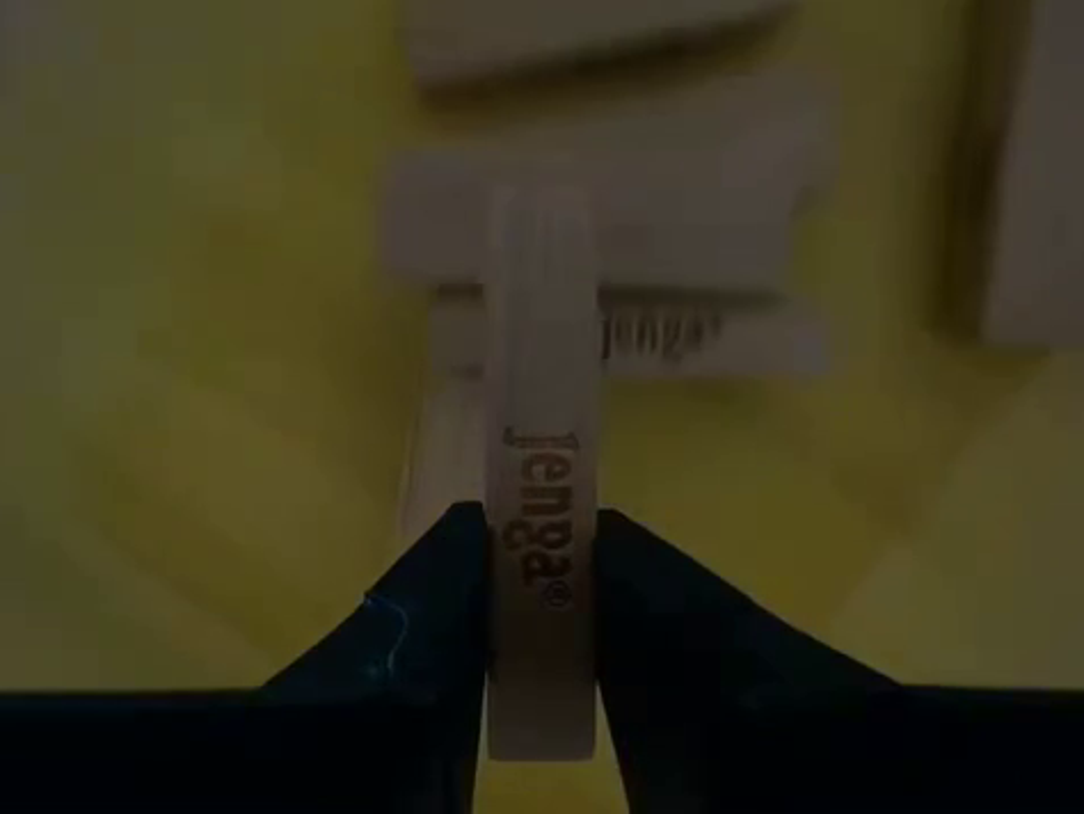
**Question:** Could you tell me how long the wooden Jenga block is in the real world?
**Answer:** Approximately 7.9 cm.

**Question:** What width must the gripper clear to close on the wooden Jenga block?
**Answer:** Approximately 1.5 cm.

